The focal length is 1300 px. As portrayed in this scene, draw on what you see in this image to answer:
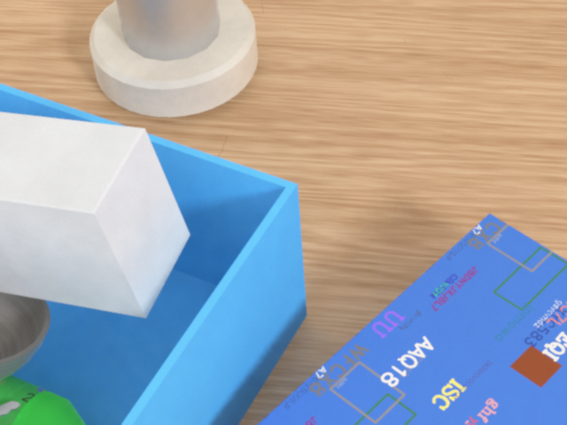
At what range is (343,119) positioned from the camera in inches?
36.56

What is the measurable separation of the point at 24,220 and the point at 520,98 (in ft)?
1.341

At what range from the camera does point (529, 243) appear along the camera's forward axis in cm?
76.3

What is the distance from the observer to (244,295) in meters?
0.704

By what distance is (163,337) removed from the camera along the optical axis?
2.635 feet

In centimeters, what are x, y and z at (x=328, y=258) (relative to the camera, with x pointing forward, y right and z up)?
(84.3, 2.9, -3.0)

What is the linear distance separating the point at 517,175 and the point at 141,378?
29.3 cm

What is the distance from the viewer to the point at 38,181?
26.43 inches

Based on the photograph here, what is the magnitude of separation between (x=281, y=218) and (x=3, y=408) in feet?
0.602

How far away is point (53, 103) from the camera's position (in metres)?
0.780

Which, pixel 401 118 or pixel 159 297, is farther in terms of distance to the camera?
pixel 401 118

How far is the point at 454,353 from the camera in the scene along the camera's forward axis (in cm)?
71.3

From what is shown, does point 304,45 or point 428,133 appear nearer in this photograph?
point 428,133

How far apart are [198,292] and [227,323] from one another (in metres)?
0.135

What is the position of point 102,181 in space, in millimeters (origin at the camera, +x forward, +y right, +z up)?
(660, -92, 16)

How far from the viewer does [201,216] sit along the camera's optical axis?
2.567 ft
